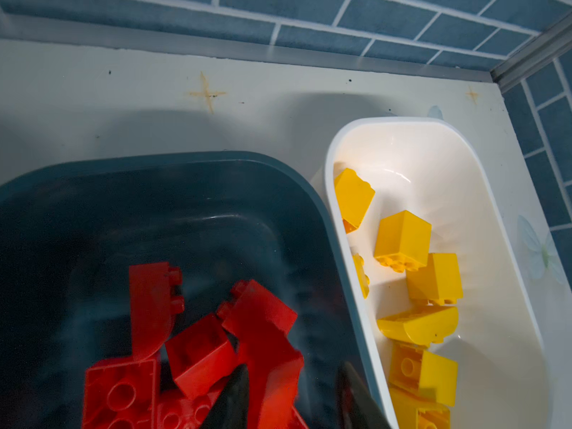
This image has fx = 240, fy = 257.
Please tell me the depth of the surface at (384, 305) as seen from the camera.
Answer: approximately 8.4 inches
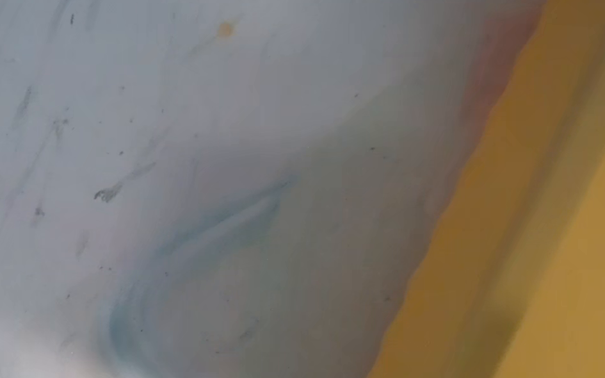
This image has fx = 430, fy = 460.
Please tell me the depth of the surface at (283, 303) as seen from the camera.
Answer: approximately 5.3 inches
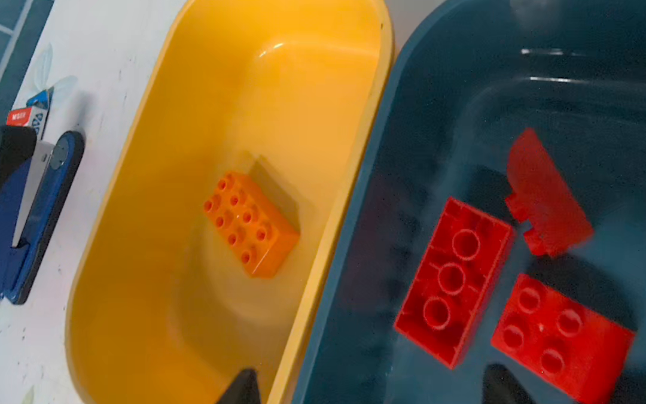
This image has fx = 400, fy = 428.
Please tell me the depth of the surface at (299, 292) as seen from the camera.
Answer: approximately 10.2 inches
